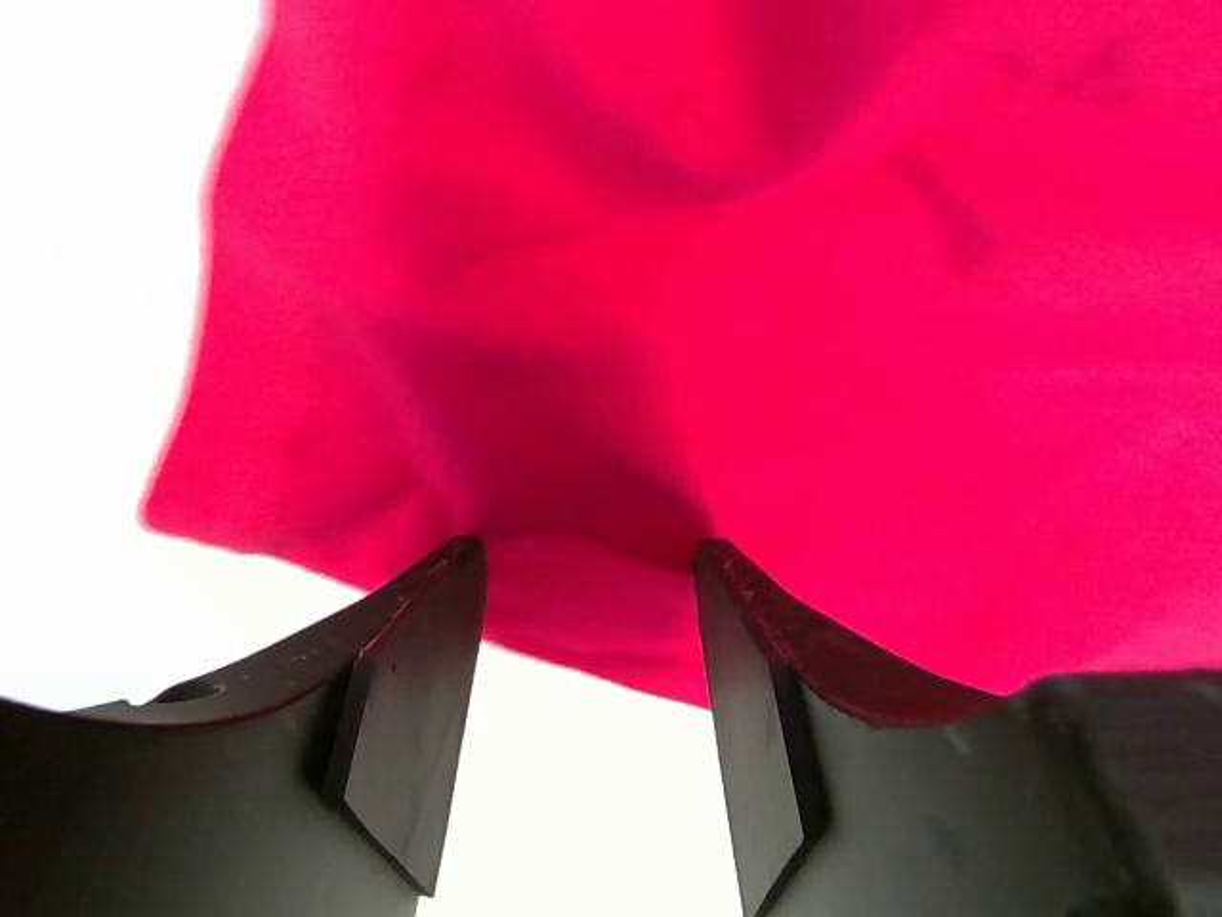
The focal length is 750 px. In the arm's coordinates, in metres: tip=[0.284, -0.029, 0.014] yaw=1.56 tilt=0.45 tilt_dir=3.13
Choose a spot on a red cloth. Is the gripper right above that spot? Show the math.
Red cloth: pixel (837, 287)
Where the gripper would land: (587, 550)
Error right in the picture: about 0.042 m
Error up in the picture: about 0.053 m
Picture right, in the arm's axes = (cos(yaw), sin(yaw)) = (cos(1.56), sin(1.56)) = (0.011, 1.000)
Picture up, in the arm's axes = (-sin(yaw), cos(yaw)) = (-1.000, 0.011)
Move = error right * picture right + error up * picture up = 0.042 * (0.011, 1.000) + 0.053 * (-1.000, 0.011) = (-0.053, 0.043) m
New position = tip + move = (0.284, -0.029) + (-0.053, 0.043) = (0.231, 0.014) m
Length of the move = sqrt((-0.053)^2 + 0.043^2) = 0.068 m
Lined up (within 0.02 m)? 0.068 >= 0.02, so no
